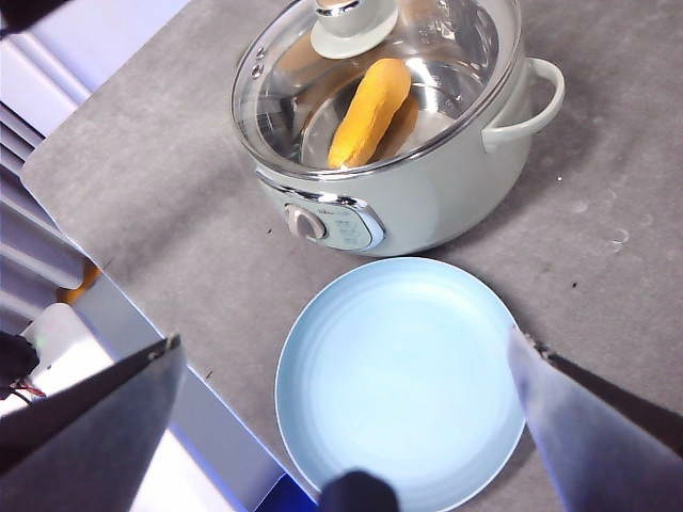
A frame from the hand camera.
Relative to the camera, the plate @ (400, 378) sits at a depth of 38.9 cm.
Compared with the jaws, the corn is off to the right.
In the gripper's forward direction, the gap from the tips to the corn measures 32.3 cm.
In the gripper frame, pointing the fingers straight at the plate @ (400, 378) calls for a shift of 4.1 cm right and 16.1 cm down.
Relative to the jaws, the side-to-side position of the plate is 4.1 cm right.
